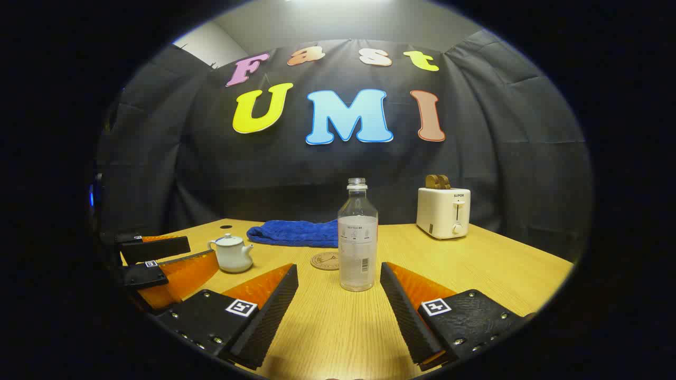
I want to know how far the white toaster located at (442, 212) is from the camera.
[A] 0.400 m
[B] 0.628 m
A
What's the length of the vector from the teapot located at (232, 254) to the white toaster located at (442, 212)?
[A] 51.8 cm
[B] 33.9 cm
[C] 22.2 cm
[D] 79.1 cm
A
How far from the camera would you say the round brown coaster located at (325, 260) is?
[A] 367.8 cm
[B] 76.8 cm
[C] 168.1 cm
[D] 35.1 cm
D
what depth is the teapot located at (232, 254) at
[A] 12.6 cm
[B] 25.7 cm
B
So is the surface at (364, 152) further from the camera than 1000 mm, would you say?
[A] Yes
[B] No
B
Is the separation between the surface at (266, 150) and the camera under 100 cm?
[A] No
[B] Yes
B
